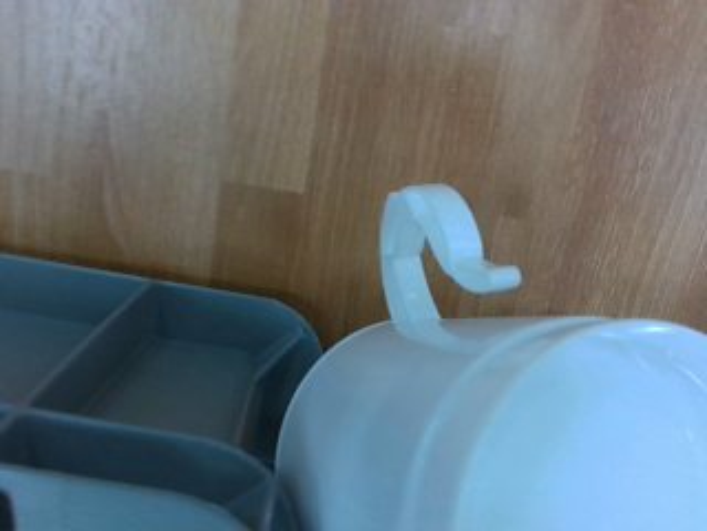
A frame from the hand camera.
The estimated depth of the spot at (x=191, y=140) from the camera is 0.216 metres.
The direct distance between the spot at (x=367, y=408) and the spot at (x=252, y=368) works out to 0.089 metres.
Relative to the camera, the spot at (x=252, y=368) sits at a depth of 0.212 metres.
